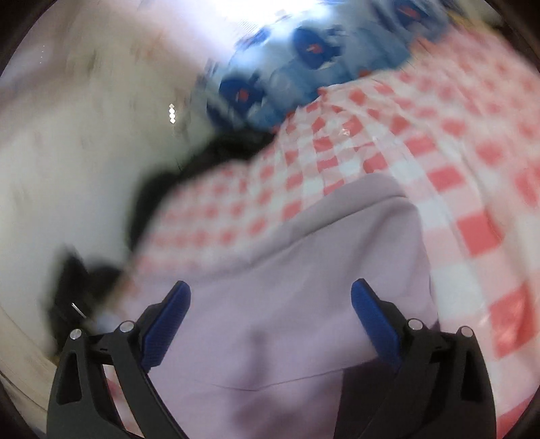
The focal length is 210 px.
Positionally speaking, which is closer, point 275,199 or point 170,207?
point 275,199

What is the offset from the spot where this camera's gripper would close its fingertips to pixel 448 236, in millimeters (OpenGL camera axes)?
(216, 23, -57)

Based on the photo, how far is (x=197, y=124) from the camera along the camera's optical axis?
1069mm

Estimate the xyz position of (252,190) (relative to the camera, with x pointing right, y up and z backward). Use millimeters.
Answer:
(-61, 113, -677)

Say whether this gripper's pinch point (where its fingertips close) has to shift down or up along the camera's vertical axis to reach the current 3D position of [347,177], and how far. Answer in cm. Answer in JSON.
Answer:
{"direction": "up", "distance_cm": 13.8}

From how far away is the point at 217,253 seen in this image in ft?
1.671

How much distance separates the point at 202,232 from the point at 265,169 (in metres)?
0.307

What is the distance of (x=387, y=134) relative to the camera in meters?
0.418

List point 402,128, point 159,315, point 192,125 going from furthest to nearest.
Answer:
point 192,125 → point 402,128 → point 159,315

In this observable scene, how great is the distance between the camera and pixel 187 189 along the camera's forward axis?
832mm

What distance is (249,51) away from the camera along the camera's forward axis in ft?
2.262

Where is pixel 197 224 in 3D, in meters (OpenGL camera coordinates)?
(-0.258, 0.004, -0.695)

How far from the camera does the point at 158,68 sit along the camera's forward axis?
32.52 inches

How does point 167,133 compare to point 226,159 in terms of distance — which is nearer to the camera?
point 226,159

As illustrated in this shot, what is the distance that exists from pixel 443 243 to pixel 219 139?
0.941 metres

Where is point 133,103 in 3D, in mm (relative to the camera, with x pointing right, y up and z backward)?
(-917, 810, -983)

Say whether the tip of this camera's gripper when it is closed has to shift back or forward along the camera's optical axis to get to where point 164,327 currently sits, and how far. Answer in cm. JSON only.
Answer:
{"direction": "back", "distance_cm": 4.8}

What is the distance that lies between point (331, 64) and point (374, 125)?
503 mm

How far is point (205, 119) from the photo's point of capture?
3.435ft

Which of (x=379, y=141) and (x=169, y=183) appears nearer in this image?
(x=379, y=141)

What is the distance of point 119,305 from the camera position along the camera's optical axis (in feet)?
1.626

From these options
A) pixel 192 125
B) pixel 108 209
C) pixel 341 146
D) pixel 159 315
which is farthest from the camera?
pixel 192 125

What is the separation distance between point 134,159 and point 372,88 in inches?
48.75

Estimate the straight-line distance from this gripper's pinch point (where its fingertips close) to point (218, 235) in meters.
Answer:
0.486

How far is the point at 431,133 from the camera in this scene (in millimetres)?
302

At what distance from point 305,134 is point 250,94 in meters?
0.428

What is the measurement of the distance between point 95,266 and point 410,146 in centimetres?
90.7
